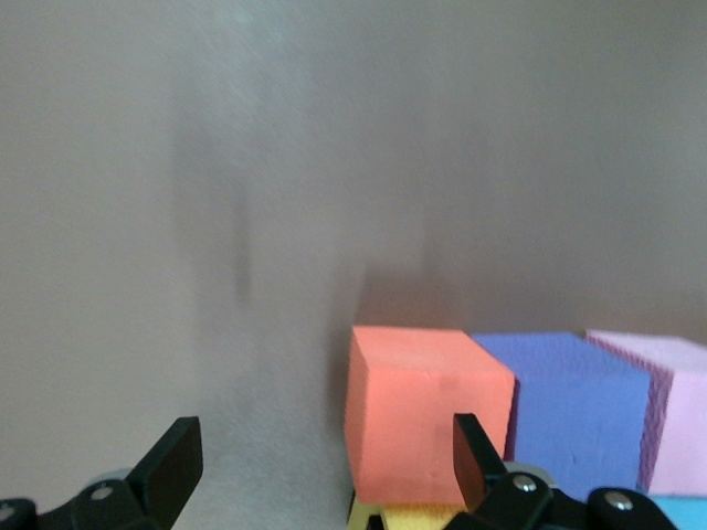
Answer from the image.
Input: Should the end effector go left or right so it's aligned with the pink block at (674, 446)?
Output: right
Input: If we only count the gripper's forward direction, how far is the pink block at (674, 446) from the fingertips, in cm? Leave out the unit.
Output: 2.3
